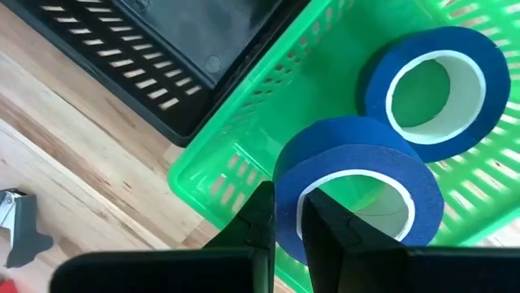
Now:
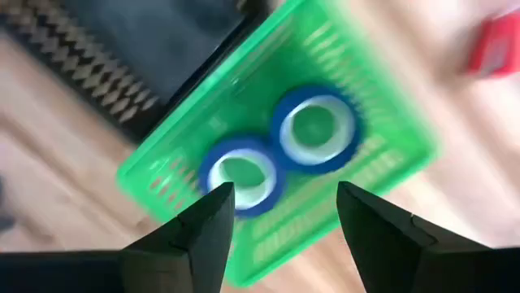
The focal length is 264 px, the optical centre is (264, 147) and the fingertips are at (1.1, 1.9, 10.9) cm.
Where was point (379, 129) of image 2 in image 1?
out of view
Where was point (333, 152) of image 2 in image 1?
[456, 129]
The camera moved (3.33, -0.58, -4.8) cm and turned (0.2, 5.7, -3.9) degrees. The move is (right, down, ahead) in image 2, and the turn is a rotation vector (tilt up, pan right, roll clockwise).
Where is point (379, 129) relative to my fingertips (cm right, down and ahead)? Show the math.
In image 1: out of view, so can't triangulate
Depth by eye ≈ 16.7 cm
Right of the camera = (x − centre x) × depth / focal length = (379 − 264) × 16.7 / 264 = 7.3 cm
Down from the camera = (y − centre y) × depth / focal length = (129 − 147) × 16.7 / 264 = -1.1 cm
From the fingertips = (right, down, depth) − fingertips = (7.3, -1.1, 16.7) − (1.1, 1.9, 10.9) = (6.2, -3.0, 5.8) cm
Would closing now pinch that exact spot? no
